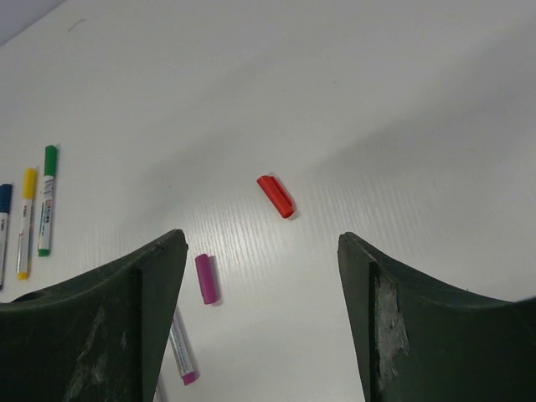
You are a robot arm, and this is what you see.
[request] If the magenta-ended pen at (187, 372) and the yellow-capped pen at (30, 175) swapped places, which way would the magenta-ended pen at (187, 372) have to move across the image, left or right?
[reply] Left
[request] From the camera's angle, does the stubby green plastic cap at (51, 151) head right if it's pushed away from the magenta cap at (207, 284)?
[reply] No
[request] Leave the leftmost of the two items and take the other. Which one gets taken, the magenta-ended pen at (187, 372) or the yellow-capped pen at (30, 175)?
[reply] The magenta-ended pen
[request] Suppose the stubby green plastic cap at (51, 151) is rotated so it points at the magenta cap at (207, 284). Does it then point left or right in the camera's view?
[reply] Right
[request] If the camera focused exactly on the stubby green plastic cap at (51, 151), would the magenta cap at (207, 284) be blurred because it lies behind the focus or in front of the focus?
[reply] In front of the focus
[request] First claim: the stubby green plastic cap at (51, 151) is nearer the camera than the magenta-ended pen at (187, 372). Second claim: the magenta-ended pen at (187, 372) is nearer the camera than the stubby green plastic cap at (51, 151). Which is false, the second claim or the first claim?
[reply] The first claim
